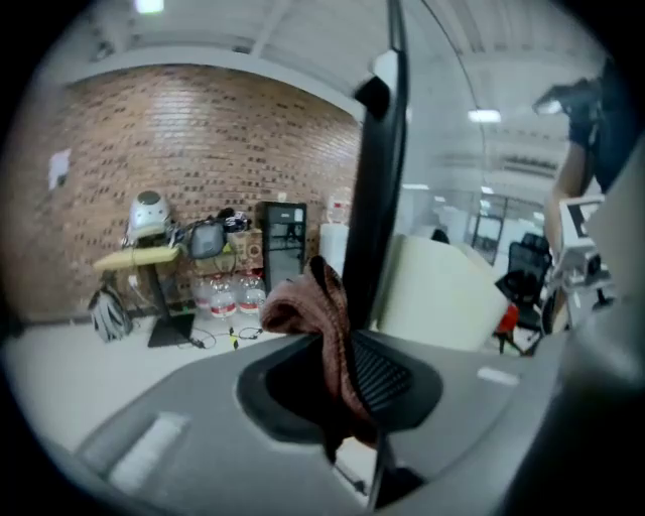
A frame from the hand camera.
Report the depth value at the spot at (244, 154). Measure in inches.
44.2 in
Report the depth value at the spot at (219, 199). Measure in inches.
44.0 in
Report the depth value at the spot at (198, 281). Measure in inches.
38.3 in
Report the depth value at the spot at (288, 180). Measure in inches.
57.4 in
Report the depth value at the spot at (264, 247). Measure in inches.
44.5 in
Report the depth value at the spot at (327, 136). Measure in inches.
60.6 in
